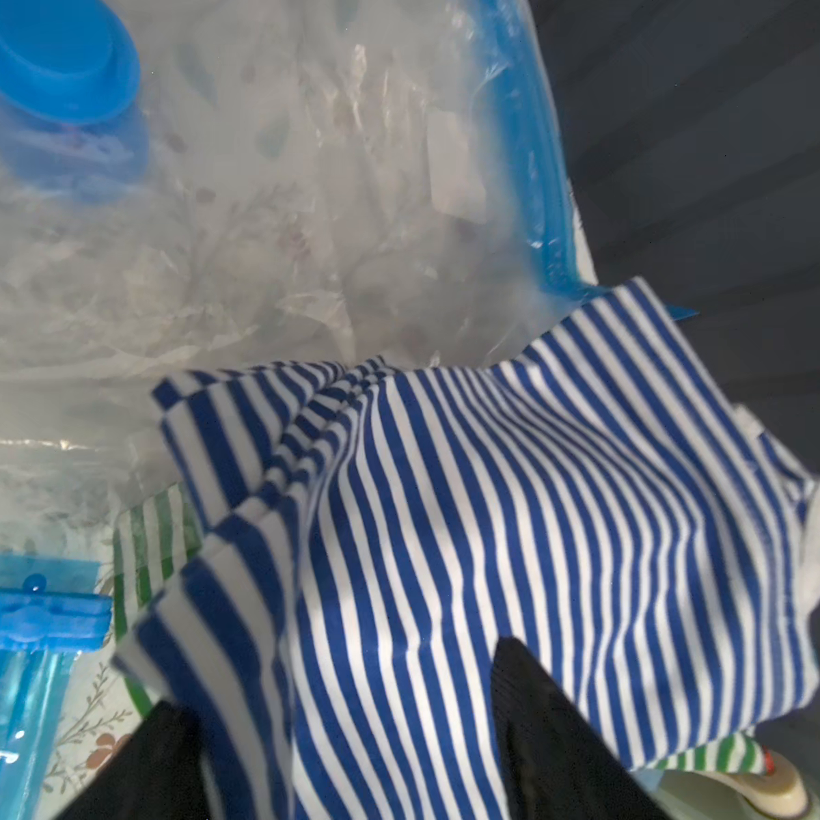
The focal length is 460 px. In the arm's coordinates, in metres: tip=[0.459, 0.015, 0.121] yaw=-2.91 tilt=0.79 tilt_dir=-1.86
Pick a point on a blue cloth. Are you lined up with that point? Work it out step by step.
Blue cloth: at (556, 497)
Spot straight below the gripper: (299, 615)
Offset right in the picture ≈ 0.089 m
Offset up in the picture ≈ 0.033 m
Picture right, in the arm's axes = (cos(yaw), sin(yaw)) = (cos(-2.91), sin(-2.91)) = (-0.973, -0.230)
Picture up, in the arm's axes = (-sin(yaw), cos(yaw)) = (0.230, -0.973)
Move = offset right × picture right + offset up × picture up = 0.089 × (-0.973, -0.230) + 0.033 × (0.230, -0.973) = (-0.079, -0.053) m
Goal = tip + move = (0.459, 0.015) + (-0.079, -0.053) = (0.380, -0.038) m
Distance to move = √((-0.079)² + (-0.053)²) = 0.095 m
Lined up (within 0.02 m)? 0.095 ≥ 0.02, so no
